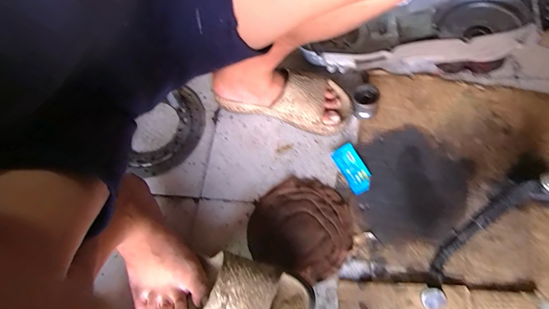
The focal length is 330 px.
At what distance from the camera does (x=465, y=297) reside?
46.7 centimetres

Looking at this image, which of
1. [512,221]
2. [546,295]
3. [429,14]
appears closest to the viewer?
[546,295]

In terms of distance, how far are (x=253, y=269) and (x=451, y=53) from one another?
1.646ft

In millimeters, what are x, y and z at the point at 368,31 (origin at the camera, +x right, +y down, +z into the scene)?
(198, -260, 678)

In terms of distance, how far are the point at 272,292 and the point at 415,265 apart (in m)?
0.229

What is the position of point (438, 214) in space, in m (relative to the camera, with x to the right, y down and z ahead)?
(0.269, 0.098, 0.528)

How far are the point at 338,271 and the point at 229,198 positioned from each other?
8.68 inches

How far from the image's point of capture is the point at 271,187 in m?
0.581

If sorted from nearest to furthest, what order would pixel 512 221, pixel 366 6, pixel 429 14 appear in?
1. pixel 366 6
2. pixel 512 221
3. pixel 429 14

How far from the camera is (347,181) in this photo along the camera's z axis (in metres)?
0.565

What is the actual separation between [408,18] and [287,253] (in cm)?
52.9

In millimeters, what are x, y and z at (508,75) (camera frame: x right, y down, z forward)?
(482, -162, 653)

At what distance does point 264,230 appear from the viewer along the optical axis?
54.4 cm

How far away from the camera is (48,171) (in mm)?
240

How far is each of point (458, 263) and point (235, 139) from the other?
1.420 ft

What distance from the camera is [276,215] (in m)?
0.551

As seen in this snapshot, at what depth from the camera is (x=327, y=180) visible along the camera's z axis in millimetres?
577

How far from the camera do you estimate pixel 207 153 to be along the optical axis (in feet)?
2.069

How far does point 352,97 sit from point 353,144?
9.0 centimetres

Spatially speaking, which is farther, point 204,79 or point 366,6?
point 204,79

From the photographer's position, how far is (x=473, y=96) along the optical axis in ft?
2.029

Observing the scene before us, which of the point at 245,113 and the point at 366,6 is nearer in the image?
the point at 366,6
